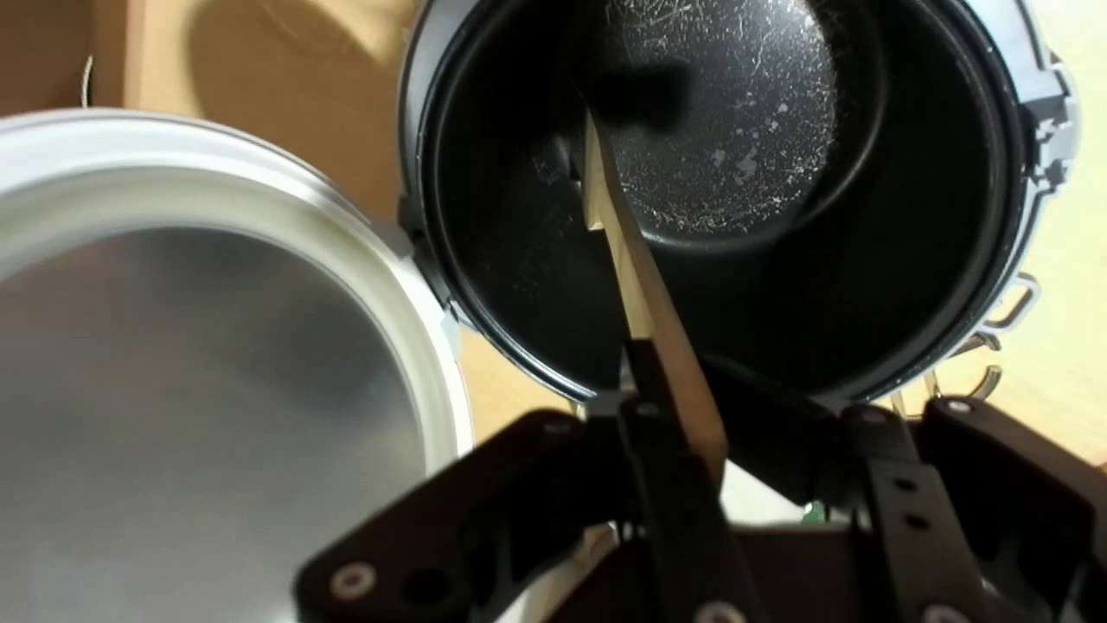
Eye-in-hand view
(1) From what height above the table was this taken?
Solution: 457mm
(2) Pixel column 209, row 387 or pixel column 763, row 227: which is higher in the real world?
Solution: pixel column 209, row 387
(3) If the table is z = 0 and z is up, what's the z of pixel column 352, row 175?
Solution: 0mm
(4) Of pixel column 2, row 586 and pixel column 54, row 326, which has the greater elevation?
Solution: pixel column 2, row 586
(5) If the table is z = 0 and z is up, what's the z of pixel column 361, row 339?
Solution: 263mm
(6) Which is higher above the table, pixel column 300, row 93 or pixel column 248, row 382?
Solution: pixel column 248, row 382
